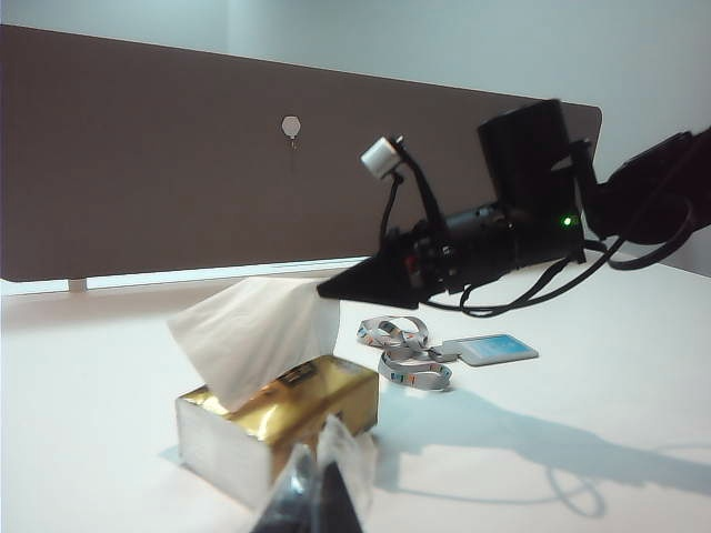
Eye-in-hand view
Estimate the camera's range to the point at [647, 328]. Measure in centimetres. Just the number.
77.4
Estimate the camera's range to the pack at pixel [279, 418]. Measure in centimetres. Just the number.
34.8
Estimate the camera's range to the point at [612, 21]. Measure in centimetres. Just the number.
130.1
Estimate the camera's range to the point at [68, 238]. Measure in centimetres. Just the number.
68.9
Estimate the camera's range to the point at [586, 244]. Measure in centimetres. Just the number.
36.2
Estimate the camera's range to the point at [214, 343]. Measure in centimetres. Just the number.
36.2
